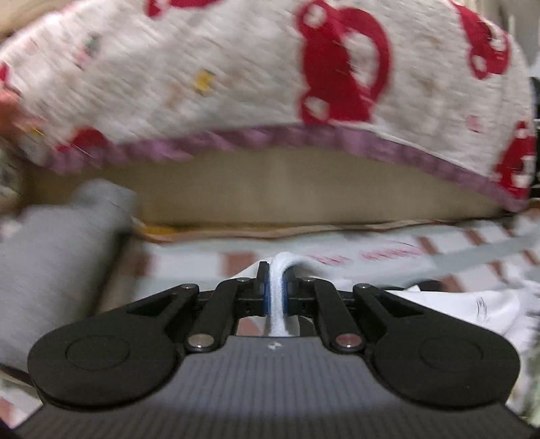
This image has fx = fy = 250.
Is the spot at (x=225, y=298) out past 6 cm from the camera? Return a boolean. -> true
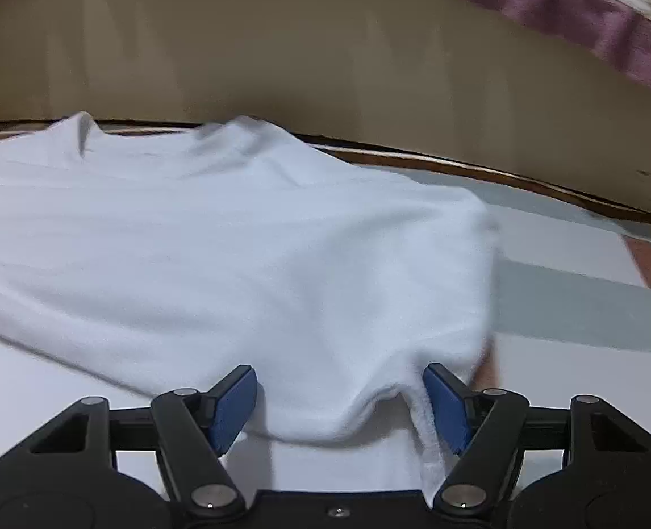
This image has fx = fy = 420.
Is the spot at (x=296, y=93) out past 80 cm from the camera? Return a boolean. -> false
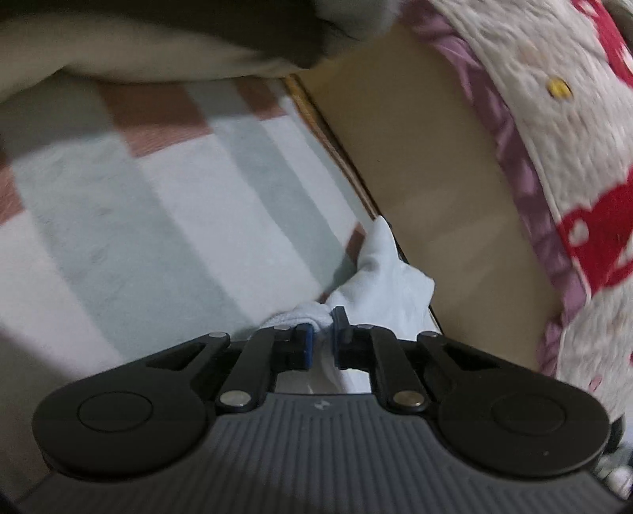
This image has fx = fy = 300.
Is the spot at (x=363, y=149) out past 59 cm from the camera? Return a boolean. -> false
